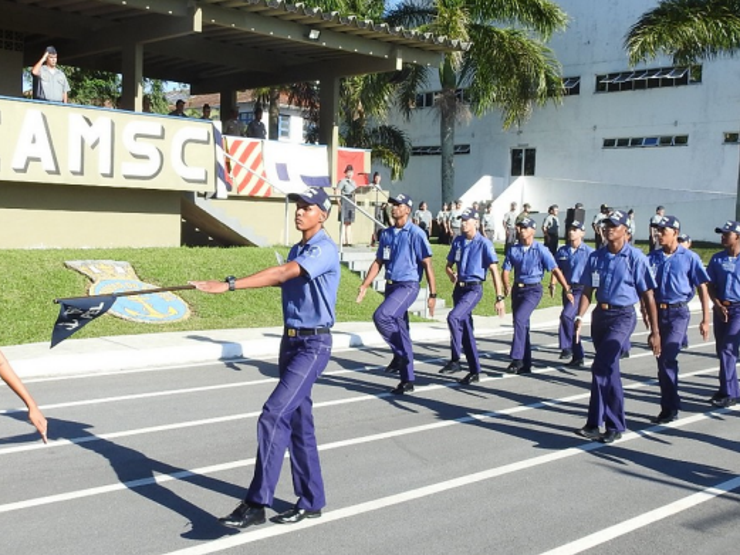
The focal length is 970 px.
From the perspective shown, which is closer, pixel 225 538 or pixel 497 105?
pixel 225 538

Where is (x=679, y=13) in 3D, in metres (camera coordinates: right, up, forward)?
(8.29, 7.08, 26.17)

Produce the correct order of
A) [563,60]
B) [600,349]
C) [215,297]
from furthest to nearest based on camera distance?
[563,60], [215,297], [600,349]

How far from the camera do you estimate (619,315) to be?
345 inches

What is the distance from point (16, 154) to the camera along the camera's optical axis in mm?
15840

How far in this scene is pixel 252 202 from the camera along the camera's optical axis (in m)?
20.5

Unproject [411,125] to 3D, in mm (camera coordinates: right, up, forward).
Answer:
(2000, 7405, 47407)

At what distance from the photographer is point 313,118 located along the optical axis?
35.5 meters

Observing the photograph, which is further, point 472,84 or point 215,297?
point 472,84

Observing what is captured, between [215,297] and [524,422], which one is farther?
[215,297]

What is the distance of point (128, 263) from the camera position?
1599 centimetres

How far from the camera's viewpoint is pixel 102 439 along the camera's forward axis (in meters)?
8.07

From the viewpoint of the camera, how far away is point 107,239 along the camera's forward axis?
17.7 metres

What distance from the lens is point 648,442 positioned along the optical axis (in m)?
8.67

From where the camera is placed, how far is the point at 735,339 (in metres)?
10.9

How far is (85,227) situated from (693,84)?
29390 mm

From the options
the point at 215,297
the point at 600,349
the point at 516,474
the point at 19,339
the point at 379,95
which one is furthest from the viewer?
the point at 379,95

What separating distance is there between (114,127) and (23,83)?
4749 millimetres

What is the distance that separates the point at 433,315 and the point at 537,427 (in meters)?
9.17

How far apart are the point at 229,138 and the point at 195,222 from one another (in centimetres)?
183

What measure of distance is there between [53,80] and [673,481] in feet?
42.4

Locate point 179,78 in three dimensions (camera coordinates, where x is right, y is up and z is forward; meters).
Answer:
(-4.90, 5.12, 24.98)

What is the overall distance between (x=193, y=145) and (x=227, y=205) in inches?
78.6
